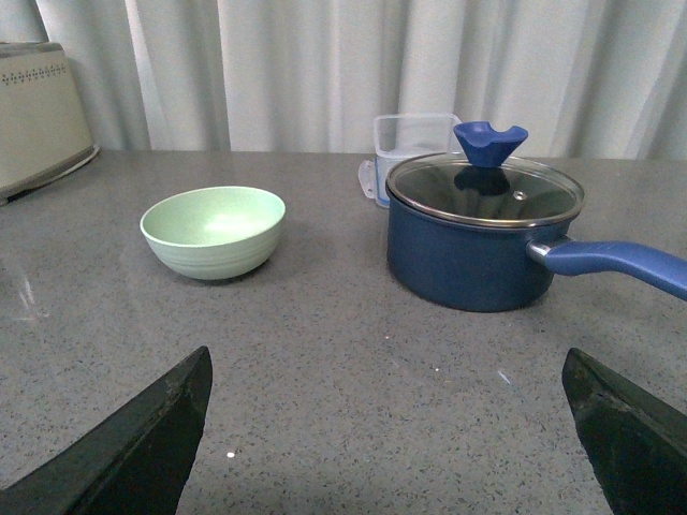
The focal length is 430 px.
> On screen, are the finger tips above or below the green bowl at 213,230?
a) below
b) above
a) below
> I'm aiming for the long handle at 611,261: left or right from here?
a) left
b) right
b) right
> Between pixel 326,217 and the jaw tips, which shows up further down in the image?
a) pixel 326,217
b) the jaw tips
b) the jaw tips
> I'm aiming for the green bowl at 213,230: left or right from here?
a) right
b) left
b) left
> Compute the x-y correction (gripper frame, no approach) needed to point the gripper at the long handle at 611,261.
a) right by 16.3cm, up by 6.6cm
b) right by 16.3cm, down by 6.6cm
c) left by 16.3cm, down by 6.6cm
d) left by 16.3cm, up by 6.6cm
b) right by 16.3cm, down by 6.6cm
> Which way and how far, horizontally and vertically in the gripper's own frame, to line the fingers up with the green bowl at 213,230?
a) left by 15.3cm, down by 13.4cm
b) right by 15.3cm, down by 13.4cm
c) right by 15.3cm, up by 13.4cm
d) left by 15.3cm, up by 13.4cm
a) left by 15.3cm, down by 13.4cm
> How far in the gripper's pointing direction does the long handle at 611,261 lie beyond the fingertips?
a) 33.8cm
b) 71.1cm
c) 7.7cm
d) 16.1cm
d) 16.1cm
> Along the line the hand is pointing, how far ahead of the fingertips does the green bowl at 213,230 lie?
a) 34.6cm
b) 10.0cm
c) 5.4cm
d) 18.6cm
a) 34.6cm
